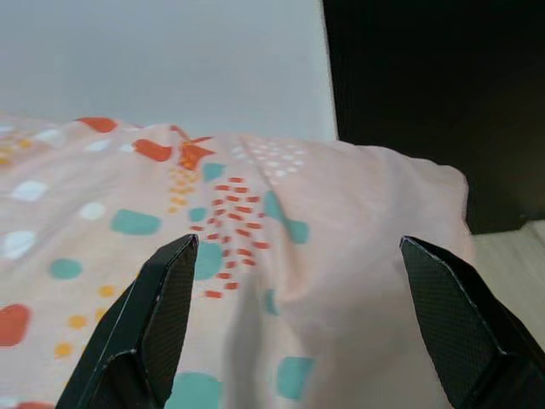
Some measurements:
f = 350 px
Q1. From where the camera sits, does the spot at pixel (155, 170) lie nearer than the spot at pixel (59, 231)? Reply YES or NO.
A1. NO

Q2. Let me know the depth of the spot at pixel (93, 230). Reply in plain English.
A2. Looks like 0.193 m.

Q3. How far from the spot at pixel (444, 296) is the spot at pixel (155, 170)? Reply in plain English.
A3. It's about 0.206 m.

Q4. Tell me whether the spot at pixel (278, 345) is closer to the camera than the spot at pixel (79, 128). Reply YES or NO.
A4. YES

Q5. the depth at the spot at pixel (444, 296)? Reply in plain English.
A5. It's 0.087 m away.

Q6. Distance from the spot at pixel (79, 128) to the spot at pixel (157, 365)? Reply in plain English.
A6. Close to 0.267 m.

Q7. Compute the depth of the spot at pixel (157, 365) in camera coordinates. Reply in plain English.
A7. The depth is 0.073 m.

